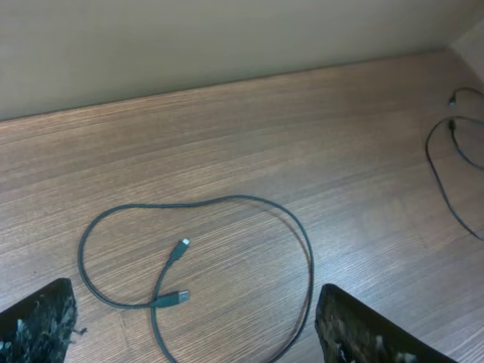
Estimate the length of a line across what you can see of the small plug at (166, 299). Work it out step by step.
Physical size ≈ 4.4 cm
Opposite edges: (151, 303), (189, 295)
Size in pixels = sqrt((189 - 151)^2 + (303 - 295)^2) = 39 px
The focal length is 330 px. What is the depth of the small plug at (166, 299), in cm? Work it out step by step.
Depth = focal length * physical size / size in pixels = 330 * 4.4 / 39 = 37.2 cm
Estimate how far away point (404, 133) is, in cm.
63.0
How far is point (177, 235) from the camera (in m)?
0.423
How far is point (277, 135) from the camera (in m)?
0.542
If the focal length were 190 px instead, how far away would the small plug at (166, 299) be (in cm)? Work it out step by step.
Depth = focal length * physical size / size in pixels = 190 * 4.4 / 39 = 21.4 cm
